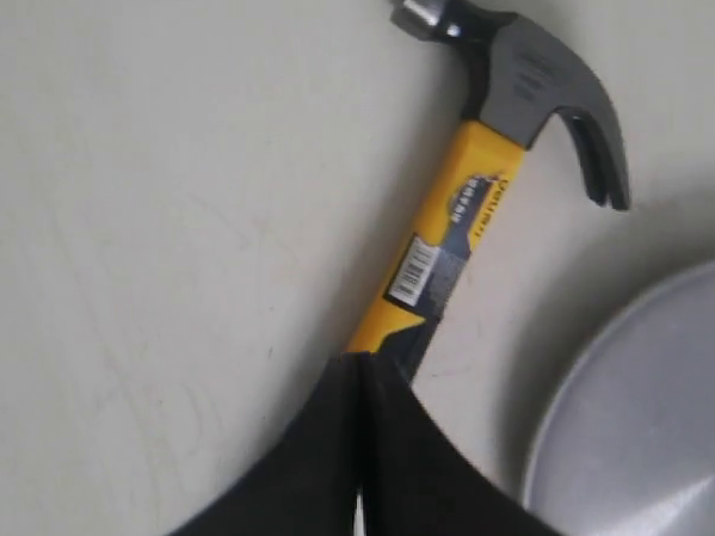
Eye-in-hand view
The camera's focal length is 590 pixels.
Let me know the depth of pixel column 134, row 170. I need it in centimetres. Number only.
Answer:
20.1
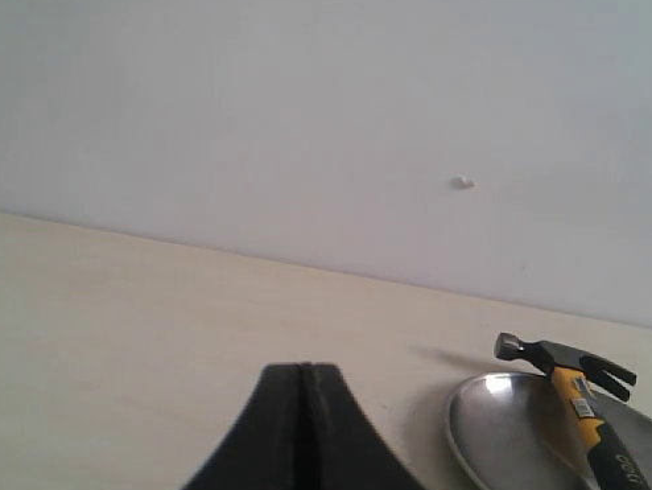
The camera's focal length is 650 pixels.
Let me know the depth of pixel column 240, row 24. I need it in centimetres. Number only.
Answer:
60.0
